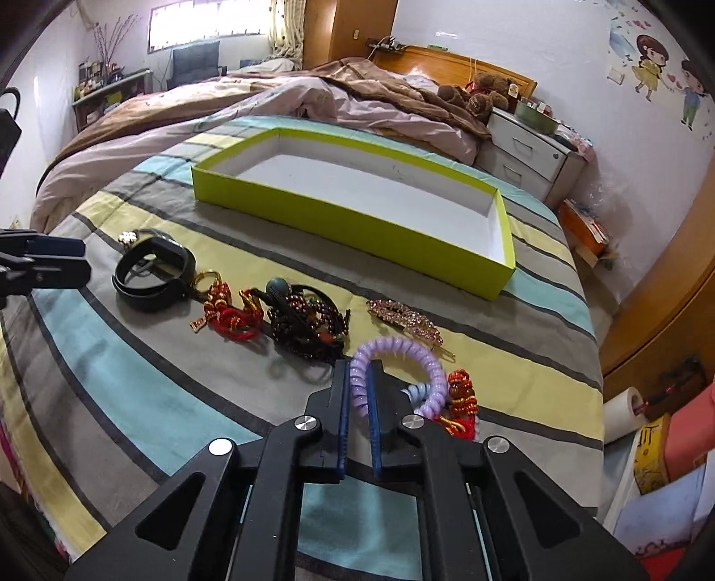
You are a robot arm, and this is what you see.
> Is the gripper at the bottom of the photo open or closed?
The gripper is nearly closed, with its two fingertips close together.
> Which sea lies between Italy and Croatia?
The Adriatic Sea lies between Italy and Croatia.
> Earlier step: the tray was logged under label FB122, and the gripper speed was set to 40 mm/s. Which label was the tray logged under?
FB122
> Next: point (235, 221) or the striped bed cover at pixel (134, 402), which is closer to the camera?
The striped bed cover at pixel (134, 402)
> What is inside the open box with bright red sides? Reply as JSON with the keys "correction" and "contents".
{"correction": "The open box has lime-green sides, not red", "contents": "nothing, it is empty"}
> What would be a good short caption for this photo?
Robot gripper sorting accessories in a bedroom
